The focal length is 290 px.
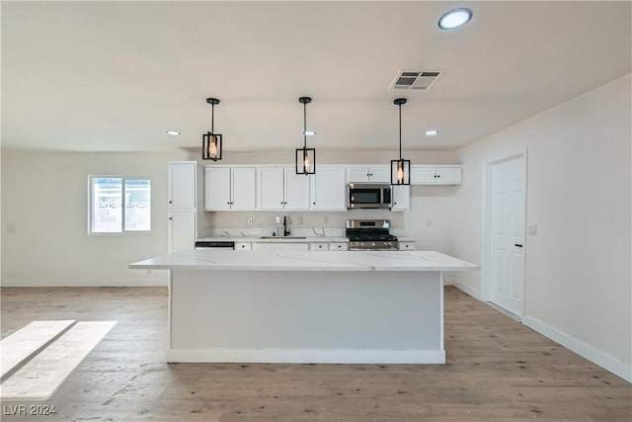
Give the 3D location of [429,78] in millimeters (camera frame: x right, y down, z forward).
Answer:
(900, -1054, 2305)

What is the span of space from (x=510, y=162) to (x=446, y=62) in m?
2.41

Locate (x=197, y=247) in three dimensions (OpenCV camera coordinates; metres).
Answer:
(-1.87, 0.58, 4.59)

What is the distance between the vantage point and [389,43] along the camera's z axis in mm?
1833

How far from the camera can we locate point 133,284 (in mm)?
5176

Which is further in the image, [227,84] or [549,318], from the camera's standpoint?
[549,318]

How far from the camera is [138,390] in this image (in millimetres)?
2164

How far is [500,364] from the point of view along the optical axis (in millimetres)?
2521

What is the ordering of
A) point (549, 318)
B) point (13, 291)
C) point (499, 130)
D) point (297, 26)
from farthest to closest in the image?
point (13, 291), point (499, 130), point (549, 318), point (297, 26)

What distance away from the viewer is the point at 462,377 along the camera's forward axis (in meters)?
2.34

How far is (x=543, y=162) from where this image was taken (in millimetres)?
3105

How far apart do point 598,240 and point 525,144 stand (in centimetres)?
135

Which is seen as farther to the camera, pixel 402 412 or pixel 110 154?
pixel 110 154

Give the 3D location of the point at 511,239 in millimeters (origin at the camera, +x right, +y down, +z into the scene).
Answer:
(2538, 373, 3766)

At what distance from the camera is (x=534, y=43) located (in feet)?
5.99

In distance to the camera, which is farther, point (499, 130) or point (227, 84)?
point (499, 130)

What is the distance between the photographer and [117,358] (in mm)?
2643

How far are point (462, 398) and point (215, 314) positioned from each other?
206cm

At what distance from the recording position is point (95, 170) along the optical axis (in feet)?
17.1

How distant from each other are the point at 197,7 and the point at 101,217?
5.10 m

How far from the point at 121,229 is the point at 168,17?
15.6 ft

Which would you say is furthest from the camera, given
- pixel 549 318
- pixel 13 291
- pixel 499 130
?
pixel 13 291

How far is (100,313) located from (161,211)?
1924 millimetres
